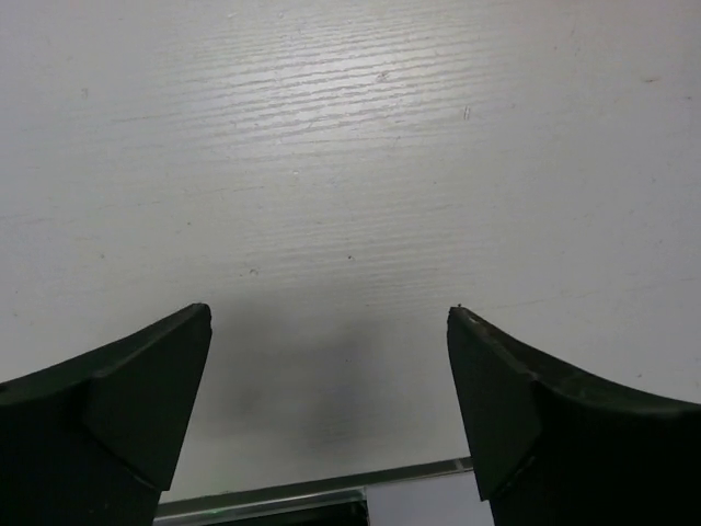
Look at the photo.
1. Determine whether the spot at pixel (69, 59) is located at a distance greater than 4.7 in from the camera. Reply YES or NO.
YES
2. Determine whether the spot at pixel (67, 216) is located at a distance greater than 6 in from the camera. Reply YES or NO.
YES
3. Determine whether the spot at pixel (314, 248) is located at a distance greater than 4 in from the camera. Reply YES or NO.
YES
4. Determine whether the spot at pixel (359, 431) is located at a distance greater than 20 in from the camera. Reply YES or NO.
NO
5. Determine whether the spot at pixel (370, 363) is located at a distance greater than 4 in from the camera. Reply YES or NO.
YES
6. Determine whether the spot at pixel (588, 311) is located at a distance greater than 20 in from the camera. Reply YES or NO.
NO
